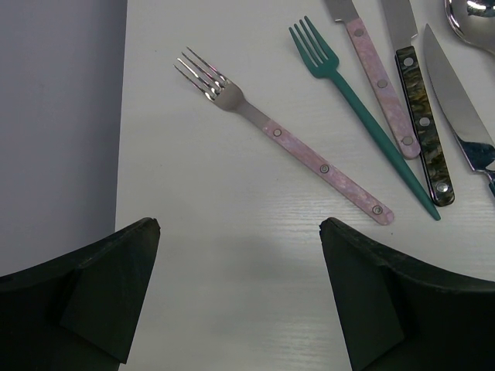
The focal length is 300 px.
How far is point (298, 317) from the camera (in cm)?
21.7
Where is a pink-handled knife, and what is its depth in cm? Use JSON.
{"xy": [343, 11], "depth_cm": 23.7}
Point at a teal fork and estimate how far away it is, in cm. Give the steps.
Position in the image: (320, 59)
Edges: (294, 25), (440, 218)
Apparent size = sqrt((440 - 294)^2 + (218 - 25)^2) = 242 px
Physical size: about 17.7 cm
Distance from the camera = focal length * physical size / apparent size = 300 * 17.7 / 242 = 21.9 cm
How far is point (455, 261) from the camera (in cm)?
19.1
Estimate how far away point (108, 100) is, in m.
0.306
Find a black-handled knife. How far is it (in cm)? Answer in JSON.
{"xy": [399, 15], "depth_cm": 22.3}
